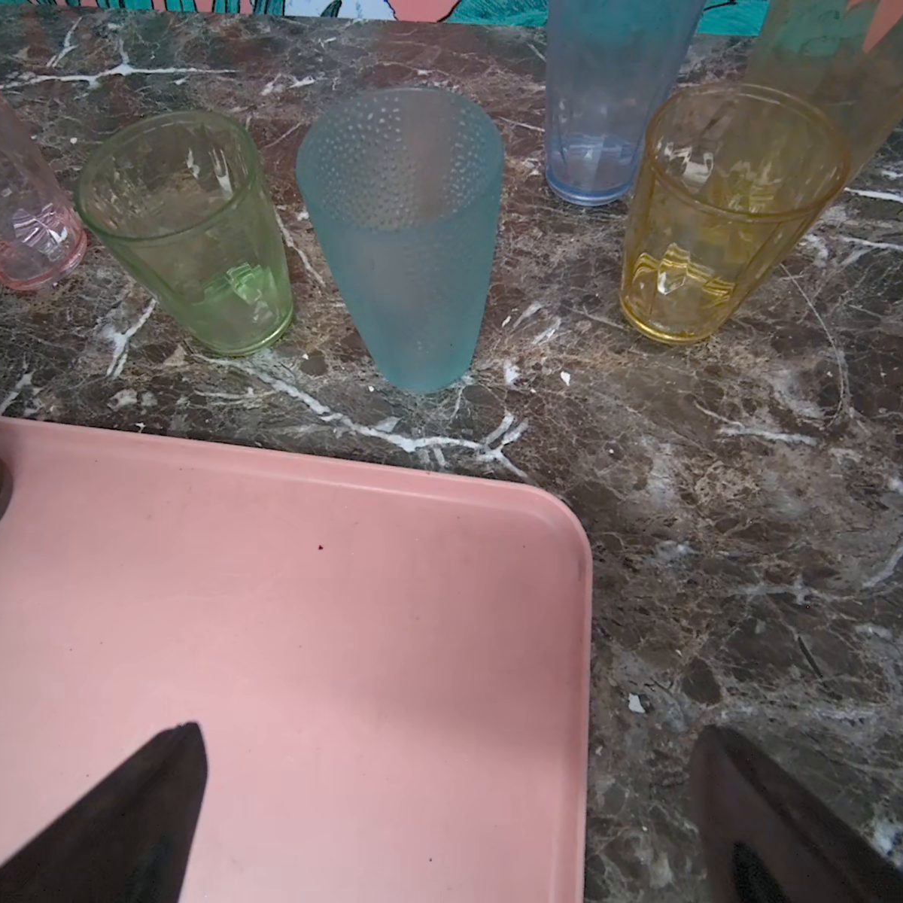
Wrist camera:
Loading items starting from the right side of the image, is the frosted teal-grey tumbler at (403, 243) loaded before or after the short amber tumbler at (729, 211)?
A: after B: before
A
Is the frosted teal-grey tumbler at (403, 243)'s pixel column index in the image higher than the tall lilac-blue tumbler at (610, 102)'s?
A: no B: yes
A
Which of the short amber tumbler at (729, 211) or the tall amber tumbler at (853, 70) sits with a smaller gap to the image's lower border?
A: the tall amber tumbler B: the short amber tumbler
B
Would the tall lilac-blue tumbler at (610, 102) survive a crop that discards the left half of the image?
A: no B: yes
B
